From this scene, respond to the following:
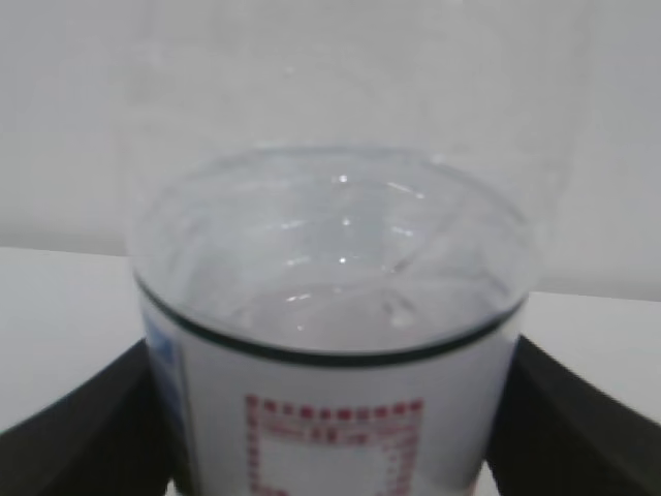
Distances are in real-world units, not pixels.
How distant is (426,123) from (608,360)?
0.455 ft

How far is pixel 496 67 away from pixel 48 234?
0.27m

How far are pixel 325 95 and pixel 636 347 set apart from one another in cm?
19.0

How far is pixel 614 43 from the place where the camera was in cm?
22.8

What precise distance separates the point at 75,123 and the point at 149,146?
40 millimetres

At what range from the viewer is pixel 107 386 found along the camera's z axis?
0.08 m

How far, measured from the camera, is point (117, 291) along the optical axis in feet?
0.86

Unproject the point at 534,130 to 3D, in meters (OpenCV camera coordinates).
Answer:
(0.100, -0.049, 0.252)

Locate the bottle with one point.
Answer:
(331, 311)

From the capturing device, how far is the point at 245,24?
238 millimetres

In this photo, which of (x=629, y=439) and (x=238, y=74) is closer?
(x=629, y=439)

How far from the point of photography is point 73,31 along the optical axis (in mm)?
248

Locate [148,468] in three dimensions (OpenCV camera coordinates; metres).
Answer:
(-0.032, 0.041, 0.087)

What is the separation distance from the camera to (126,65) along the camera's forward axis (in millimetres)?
255

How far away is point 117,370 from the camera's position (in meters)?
0.09

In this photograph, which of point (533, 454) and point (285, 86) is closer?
point (533, 454)

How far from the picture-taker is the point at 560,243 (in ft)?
0.93
